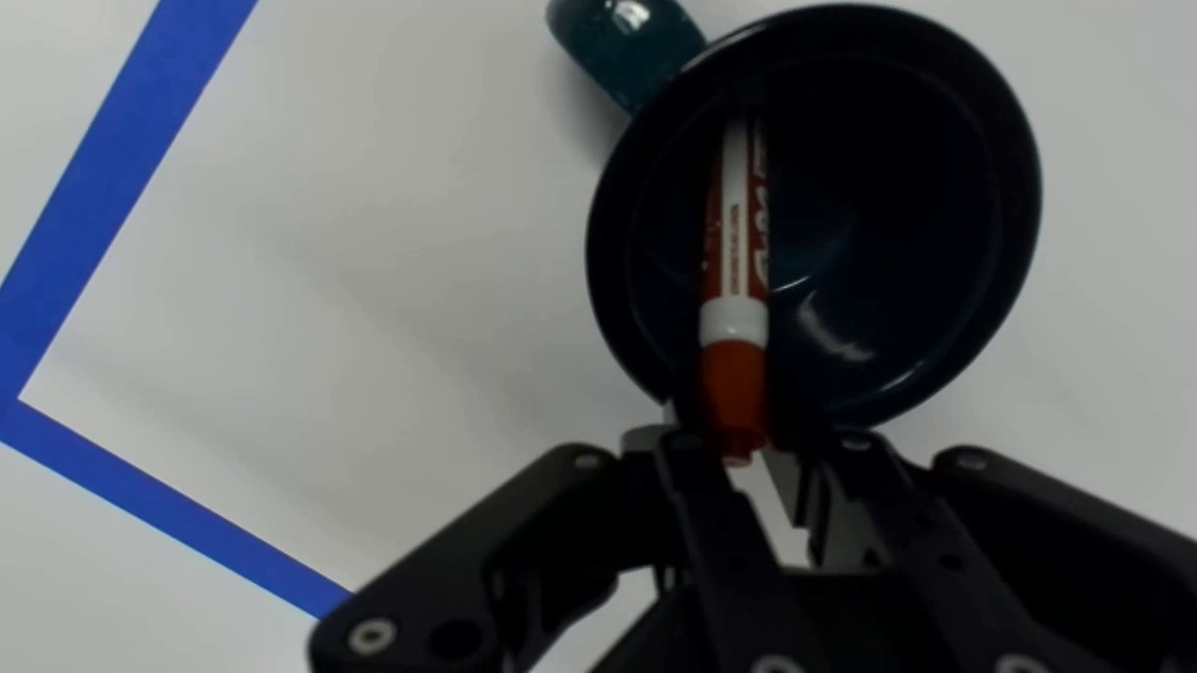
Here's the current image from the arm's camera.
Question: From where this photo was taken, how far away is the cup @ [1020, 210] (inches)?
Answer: Estimated at 6.4 inches.

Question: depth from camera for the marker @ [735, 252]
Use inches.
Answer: 6.7 inches.

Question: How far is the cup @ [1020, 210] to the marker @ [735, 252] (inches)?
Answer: Approximately 2.6 inches.

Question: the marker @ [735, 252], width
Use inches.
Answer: That'd be about 0.6 inches.

